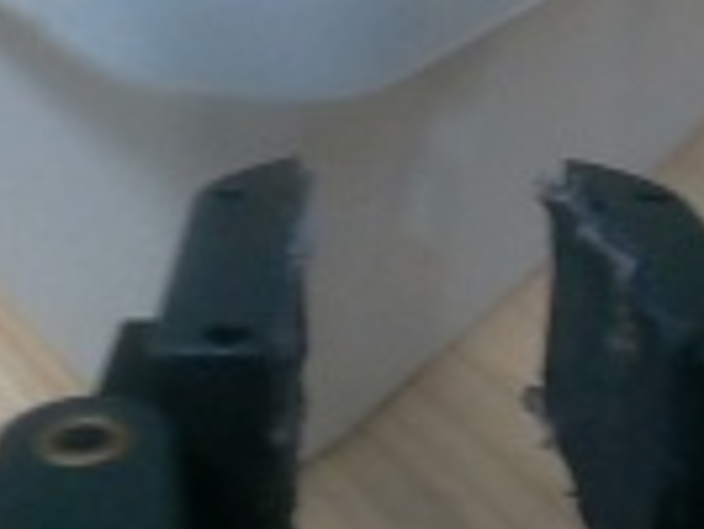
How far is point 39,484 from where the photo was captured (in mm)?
67

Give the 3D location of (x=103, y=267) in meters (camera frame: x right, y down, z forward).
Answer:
(-0.036, 0.000, 0.167)

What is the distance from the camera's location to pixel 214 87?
0.100m

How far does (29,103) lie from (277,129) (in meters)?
0.057

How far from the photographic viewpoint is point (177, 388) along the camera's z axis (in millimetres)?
75

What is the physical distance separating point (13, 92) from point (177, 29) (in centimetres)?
6.3

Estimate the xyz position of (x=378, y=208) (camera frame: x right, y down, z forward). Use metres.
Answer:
(0.003, -0.007, 0.147)

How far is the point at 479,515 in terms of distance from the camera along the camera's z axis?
20.6 centimetres

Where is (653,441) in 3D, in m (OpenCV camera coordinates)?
(0.021, 0.012, 0.080)

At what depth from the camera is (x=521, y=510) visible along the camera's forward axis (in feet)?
0.681

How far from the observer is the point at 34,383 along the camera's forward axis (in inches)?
8.28

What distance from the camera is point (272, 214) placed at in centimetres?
9.3

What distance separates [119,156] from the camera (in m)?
0.128

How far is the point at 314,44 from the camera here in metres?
0.097
